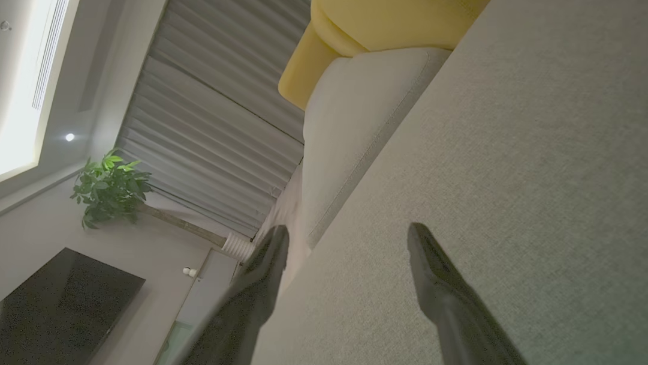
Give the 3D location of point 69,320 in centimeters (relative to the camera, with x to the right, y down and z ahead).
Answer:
(-193.1, 104.2, 221.1)

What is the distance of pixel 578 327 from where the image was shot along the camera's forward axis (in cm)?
12.1

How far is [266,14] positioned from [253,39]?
298mm

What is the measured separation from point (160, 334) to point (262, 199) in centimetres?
212.3

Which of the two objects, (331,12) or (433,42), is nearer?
(433,42)

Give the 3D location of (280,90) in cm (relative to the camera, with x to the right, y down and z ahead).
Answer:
(-41.9, -88.0, 299.8)

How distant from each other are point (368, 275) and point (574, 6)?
0.935 ft

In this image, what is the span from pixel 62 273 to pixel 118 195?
3.357 feet

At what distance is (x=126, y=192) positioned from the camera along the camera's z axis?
3.335 metres

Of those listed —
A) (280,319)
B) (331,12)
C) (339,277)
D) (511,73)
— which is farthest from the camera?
(331,12)

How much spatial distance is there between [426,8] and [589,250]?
1.850ft

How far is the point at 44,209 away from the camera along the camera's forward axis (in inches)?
117.81

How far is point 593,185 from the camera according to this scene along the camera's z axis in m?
0.146

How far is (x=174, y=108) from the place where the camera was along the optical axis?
3763 millimetres

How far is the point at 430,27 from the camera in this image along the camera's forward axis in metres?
0.619

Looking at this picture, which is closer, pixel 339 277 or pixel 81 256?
pixel 339 277

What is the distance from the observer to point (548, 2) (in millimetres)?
261

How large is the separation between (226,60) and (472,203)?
3877 millimetres

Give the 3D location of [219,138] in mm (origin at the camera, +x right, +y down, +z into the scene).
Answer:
(-1329, -546, 3946)

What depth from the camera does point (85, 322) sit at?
2.262 metres

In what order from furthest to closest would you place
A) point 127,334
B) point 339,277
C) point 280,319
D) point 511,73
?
point 127,334 > point 280,319 > point 339,277 > point 511,73

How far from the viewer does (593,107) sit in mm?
167

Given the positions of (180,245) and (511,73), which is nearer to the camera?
(511,73)
